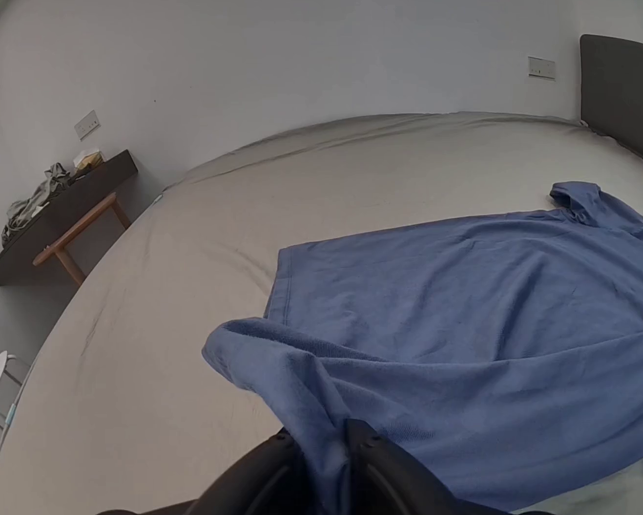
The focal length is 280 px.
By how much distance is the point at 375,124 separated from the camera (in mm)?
971

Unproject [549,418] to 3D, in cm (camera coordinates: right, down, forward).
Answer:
(17.1, 11.0, 13.4)

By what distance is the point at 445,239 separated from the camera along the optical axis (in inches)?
13.69

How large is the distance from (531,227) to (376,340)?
29.2 cm

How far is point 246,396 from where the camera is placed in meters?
0.230

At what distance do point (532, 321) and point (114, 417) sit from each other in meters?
0.475

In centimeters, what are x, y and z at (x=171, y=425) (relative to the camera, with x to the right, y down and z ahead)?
(-15.3, 16.1, 21.6)

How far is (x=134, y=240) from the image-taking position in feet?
2.177

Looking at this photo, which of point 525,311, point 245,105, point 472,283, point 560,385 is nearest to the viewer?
point 560,385

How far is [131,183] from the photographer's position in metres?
1.251

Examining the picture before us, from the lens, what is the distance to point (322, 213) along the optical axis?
1.566ft

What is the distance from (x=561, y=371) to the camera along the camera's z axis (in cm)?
15.8

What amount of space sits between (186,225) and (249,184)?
0.649 feet

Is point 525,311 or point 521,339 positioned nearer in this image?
point 521,339

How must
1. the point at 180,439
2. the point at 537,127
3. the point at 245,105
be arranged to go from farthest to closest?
the point at 245,105 → the point at 537,127 → the point at 180,439

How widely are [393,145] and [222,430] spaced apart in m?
0.755

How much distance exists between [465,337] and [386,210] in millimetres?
260

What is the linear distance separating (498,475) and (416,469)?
0.428 feet

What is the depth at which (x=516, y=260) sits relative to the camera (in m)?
0.286

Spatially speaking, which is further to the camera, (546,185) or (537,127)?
(537,127)

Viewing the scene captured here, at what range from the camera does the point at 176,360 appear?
0.936 feet

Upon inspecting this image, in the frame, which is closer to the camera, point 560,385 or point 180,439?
point 560,385

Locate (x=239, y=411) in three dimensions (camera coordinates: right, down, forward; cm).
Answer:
(-7.6, 13.7, 21.8)
